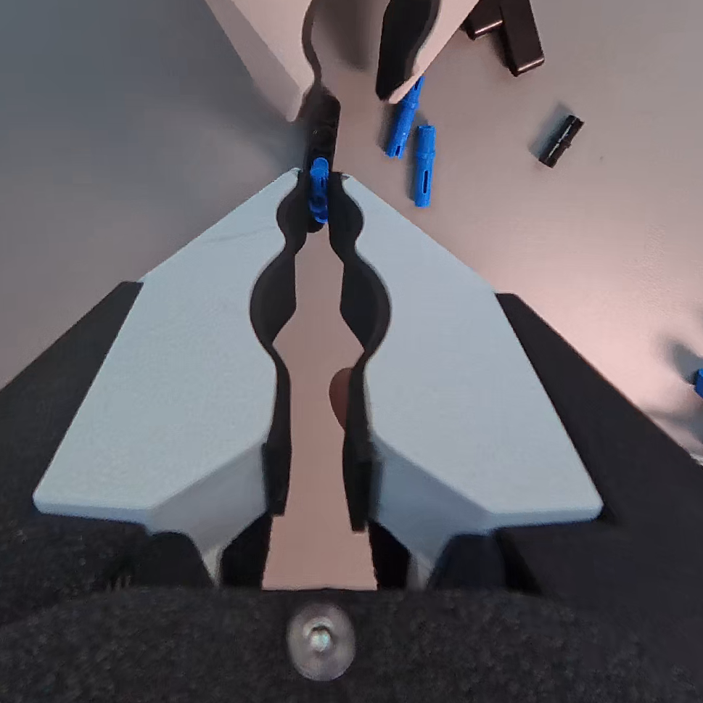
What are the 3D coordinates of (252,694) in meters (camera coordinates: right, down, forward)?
(-0.008, 0.026, 0.053)

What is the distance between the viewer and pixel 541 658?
0.183 ft

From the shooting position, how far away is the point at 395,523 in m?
0.08

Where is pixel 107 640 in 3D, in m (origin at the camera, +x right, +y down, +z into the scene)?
(-0.021, 0.023, 0.055)

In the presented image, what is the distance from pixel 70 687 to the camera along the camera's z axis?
0.172 ft

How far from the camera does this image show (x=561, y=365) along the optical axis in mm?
85

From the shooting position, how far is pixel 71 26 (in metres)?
0.13

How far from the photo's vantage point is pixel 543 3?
0.15 metres

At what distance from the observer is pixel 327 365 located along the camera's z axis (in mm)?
201

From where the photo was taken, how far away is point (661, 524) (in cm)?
6.9

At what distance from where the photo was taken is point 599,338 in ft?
0.70
